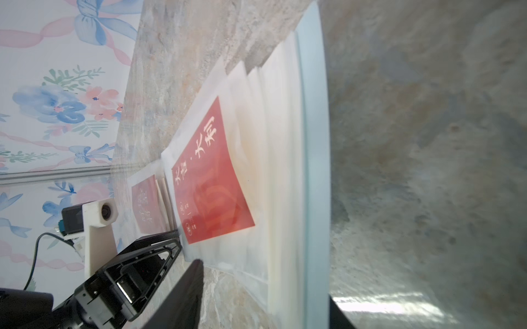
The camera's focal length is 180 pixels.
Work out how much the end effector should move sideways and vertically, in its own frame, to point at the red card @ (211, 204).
0.05 m left, 0.04 m down
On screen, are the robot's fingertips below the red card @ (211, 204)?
Yes
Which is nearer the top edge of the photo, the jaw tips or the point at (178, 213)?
The point at (178, 213)
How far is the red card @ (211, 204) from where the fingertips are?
Roughly 0.11 m
